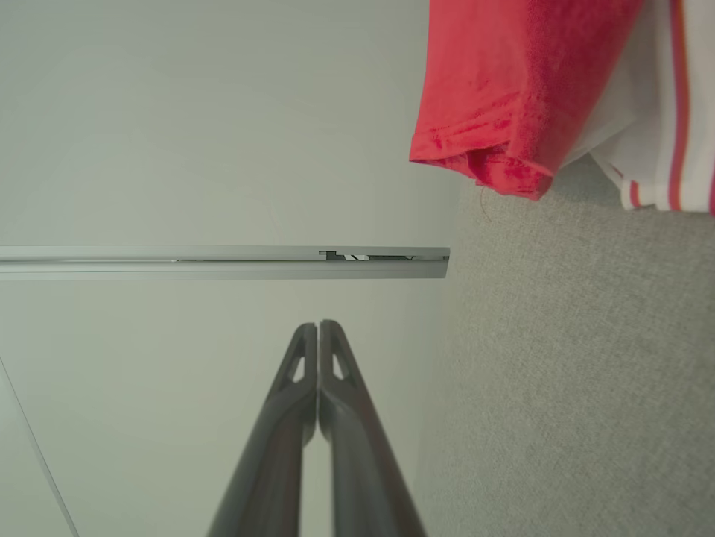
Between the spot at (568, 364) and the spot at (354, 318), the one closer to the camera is the spot at (568, 364).
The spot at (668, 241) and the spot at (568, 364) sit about 7.8 centimetres from each other.
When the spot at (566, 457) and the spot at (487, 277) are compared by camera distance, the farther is the spot at (487, 277).
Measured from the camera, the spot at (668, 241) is 15.4 centimetres away.
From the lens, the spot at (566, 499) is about 19.6 centimetres away.
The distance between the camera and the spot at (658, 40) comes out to 13.2 centimetres.
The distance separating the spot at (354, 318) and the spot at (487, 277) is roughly 51.7 centimetres.
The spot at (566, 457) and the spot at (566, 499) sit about 2.2 centimetres from each other.
